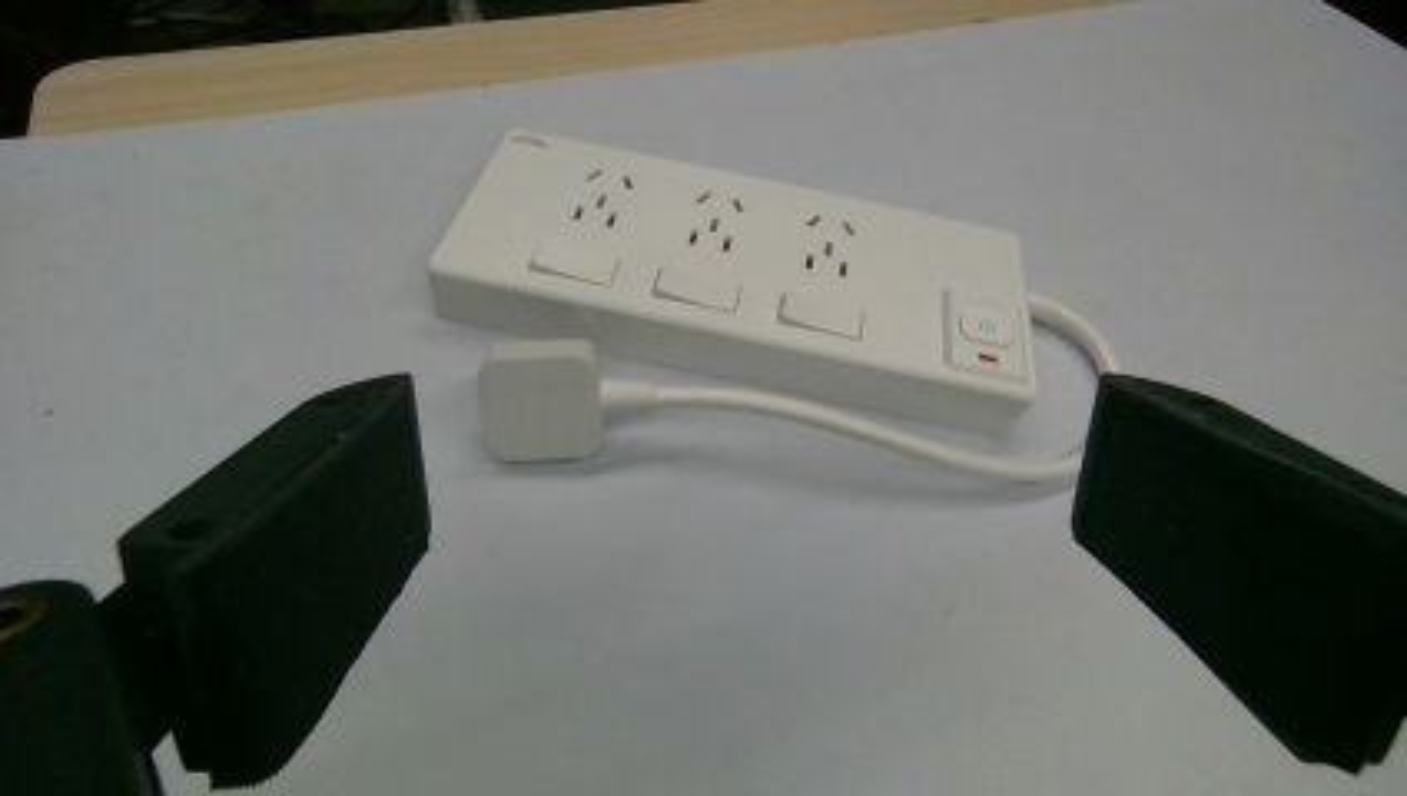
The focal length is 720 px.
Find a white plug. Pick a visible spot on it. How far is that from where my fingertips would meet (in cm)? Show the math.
Where the fingertips would meet: pixel (765, 446), depth: about 11.4 cm
White plug: pixel (539, 399), depth: about 21.7 cm
Forward = object depth - fingertip depth = 21.7 - 11.4 = 10.3 cm
Right of the fingertips: about -5.9 cm
Down from the fingertips: about -0.7 cm
Total distance = sqrt(forward^2 + right^2 + down^2) = sqrt(10.3^2 + (-5.9)^2 + (-0.7)^2) = 11.9 cm
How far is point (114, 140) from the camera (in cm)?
30.3
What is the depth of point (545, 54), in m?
0.416
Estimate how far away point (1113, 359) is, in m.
0.279
